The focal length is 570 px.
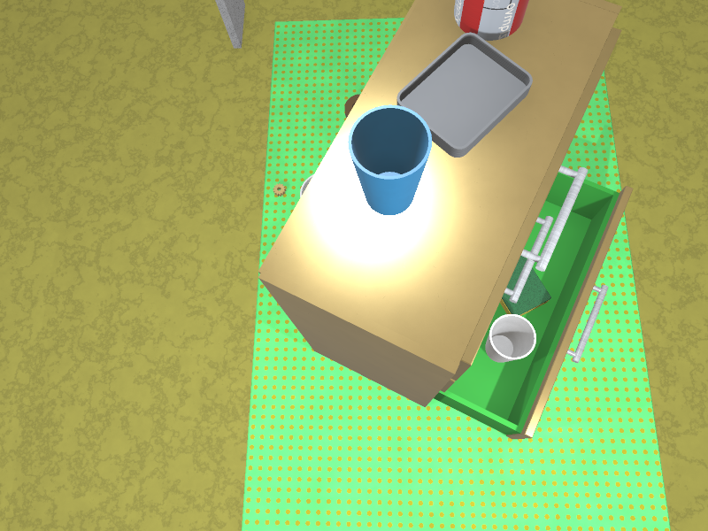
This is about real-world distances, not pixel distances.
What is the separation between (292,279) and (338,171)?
0.420ft

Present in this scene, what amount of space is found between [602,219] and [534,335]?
23.7cm

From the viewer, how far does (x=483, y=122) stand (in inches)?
24.17

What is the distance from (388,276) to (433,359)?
0.306ft

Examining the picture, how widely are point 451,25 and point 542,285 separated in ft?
1.63

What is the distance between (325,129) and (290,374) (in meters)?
0.49

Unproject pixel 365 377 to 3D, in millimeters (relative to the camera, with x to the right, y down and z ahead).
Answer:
(19, 195, 994)

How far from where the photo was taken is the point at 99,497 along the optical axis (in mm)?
1813

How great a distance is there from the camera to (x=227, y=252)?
2.04 metres

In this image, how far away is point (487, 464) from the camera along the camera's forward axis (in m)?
0.94

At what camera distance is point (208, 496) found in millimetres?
1796

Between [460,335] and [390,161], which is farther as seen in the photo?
[390,161]

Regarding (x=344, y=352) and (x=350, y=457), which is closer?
(x=344, y=352)

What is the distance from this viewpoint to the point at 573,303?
0.89 meters

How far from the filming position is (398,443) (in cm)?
95.7

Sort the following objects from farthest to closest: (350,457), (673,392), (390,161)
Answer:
(673,392) > (350,457) > (390,161)

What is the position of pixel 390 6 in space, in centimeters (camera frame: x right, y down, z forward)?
(15.1, -106.1, 233.4)

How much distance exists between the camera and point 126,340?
6.453 feet

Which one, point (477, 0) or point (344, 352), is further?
point (344, 352)

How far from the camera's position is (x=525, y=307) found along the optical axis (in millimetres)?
971

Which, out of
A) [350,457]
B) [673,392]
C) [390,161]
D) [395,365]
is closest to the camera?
[390,161]

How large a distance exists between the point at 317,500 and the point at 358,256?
539 mm

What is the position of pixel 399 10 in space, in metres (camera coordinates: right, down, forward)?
(0.186, -1.043, 2.326)
